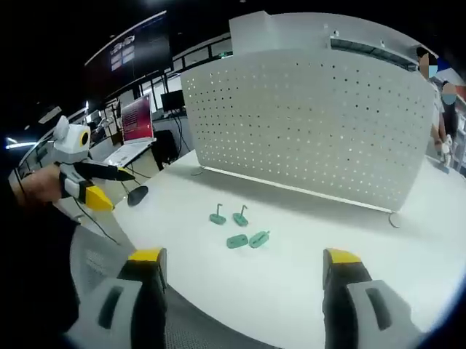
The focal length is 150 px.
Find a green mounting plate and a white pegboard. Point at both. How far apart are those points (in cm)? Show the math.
Green mounting plate: pixel (237, 241), depth ≈ 30.5 cm
White pegboard: pixel (330, 123), depth ≈ 28.0 cm
Difference in the image plane ≈ 32.4 cm
Depth difference = 30.5 − 28.0 = 2.5 cm
Total distance = √(difference in the image plane² + depth difference²) = √(32.4² + 2.5²) = 32.5 cm
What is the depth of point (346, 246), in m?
0.25
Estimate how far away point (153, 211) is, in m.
0.41
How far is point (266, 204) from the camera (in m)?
0.40
